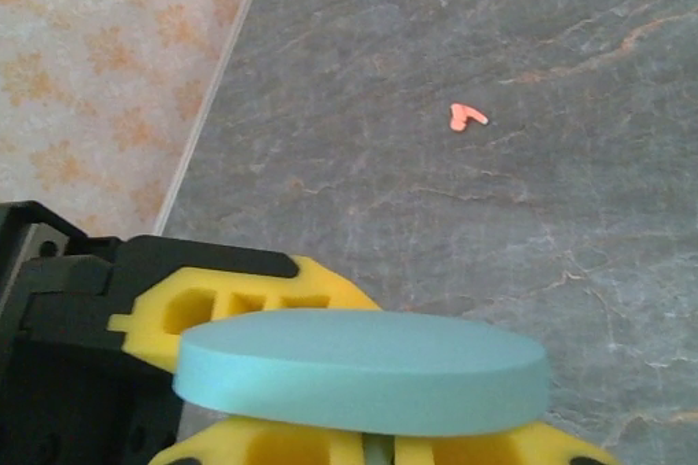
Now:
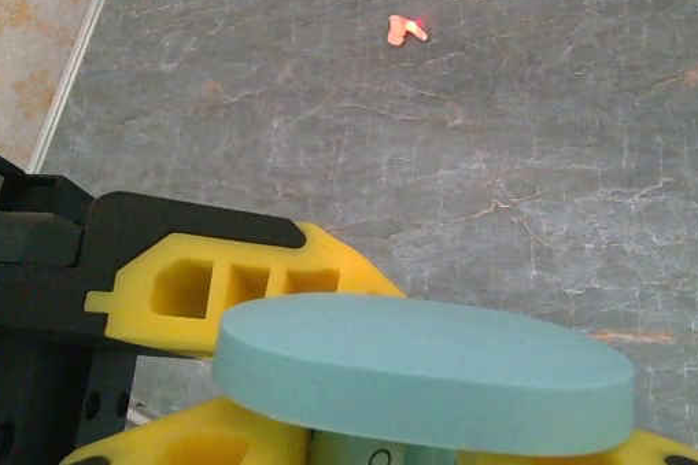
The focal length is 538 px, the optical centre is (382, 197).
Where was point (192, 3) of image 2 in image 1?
[278, 111]
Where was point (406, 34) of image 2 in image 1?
[468, 120]
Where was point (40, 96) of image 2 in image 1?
[152, 202]
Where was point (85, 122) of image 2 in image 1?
[188, 222]
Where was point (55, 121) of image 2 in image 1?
[163, 222]
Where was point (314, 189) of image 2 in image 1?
[388, 271]
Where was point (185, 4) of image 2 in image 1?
[272, 112]
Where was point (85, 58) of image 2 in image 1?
[189, 166]
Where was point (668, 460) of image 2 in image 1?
on the gripper
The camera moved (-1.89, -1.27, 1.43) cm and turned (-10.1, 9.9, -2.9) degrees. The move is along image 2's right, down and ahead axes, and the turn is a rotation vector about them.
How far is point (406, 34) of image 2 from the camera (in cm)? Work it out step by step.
In image 1: (468, 120)
Lens distortion: small
Corrected for the turn = (468, 120) rotated by (10.1, -9.9, 2.9) degrees = (382, 23)
Disparity in x = 382 − 406 = -24 px
Pixels from centre = 382 − 382 = 0 px
Depth = (focal length × move right − pixels from centre × move ahead) / disparity = (538 × (-1.89) − 0 × 1.43) / (-24) = (-1016.82 − 0) / (-24) = -1016.82 / (-24) = 42.4 cm
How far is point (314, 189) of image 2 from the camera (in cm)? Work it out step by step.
In image 1: (388, 271)
Lens distortion: small
Corrected for the turn = (388, 271) rotated by (10.1, -9.9, 2.9) degrees = (293, 174)
Disparity in x = 293 − 314 = -21 px
Pixels from centre = 293 − 382 = -89 px
Depth = (focal length × move right − pixels from centre × move ahead) / disparity = (538 × (-1.89) − (-89) × 1.43) / (-21) = (-1016.82 − (-127.27)) / (-21) = -889.55 / (-21) = 42.4 cm
